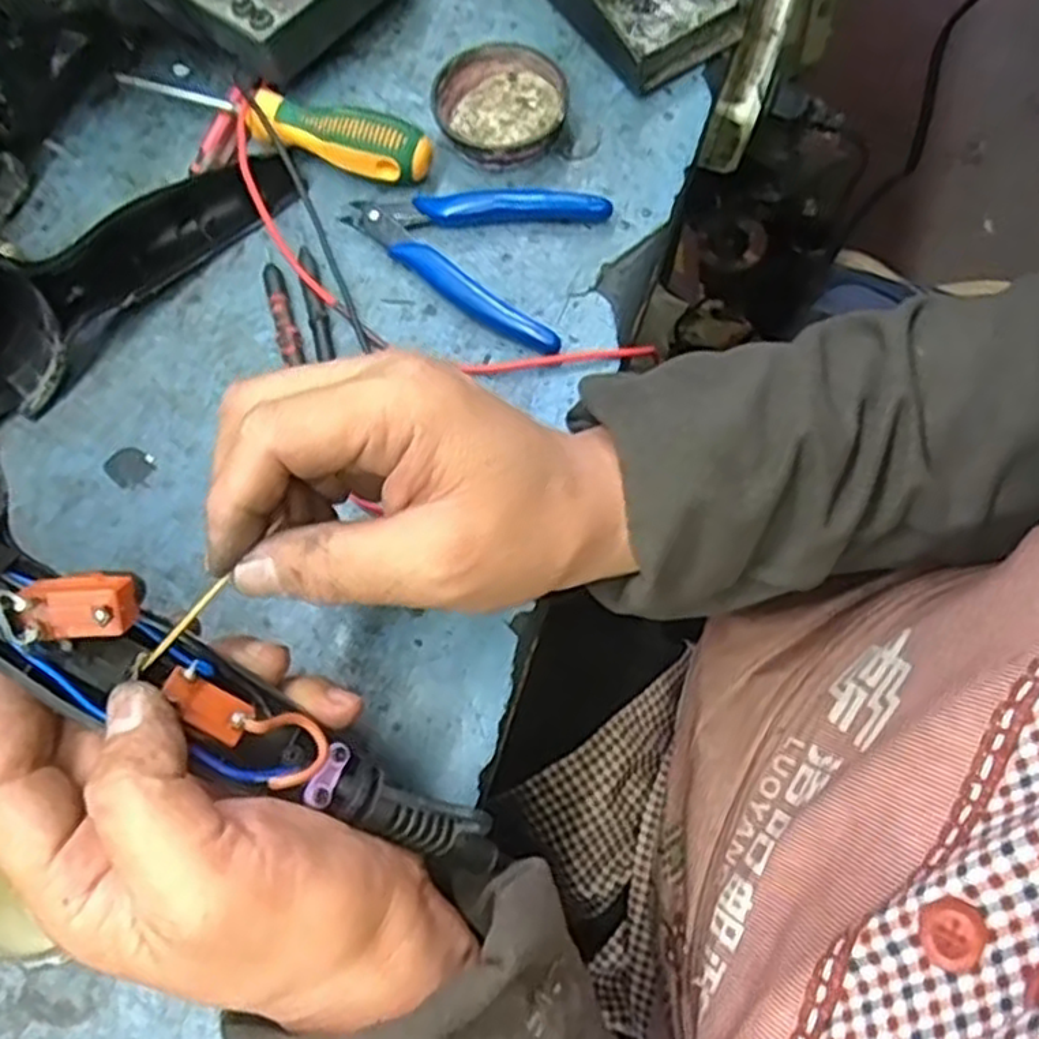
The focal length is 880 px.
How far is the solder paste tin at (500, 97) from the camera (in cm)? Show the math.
Edges: (431, 102), (568, 102)
Real size parallel to the image plane ≈ 6.6 cm
Size in pixels = 568 - 431 = 137 px
Depth = focal length · real size / size in pixels = 880 · 6.6 / 137 = 42.4 cm
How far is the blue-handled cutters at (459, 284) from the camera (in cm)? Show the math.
Edges: (342, 217), (610, 215)
Real size parallel to the image plane ≈ 12.3 cm
Size in pixels = √((610 - 342)² + (217 - 215)²) = 268 px
Depth = focal length · real size / size in pixels = 880 · 12.3 / 268 = 40.4 cm
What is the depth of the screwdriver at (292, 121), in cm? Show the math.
Edges: (119, 81), (433, 161)
Real size parallel to the image plane ≈ 15.4 cm
Size in pixels = √((433 - 119)² + (161 - 81)²) = 324 px
Depth = focal length · real size / size in pixels = 880 · 15.4 / 324 = 41.8 cm
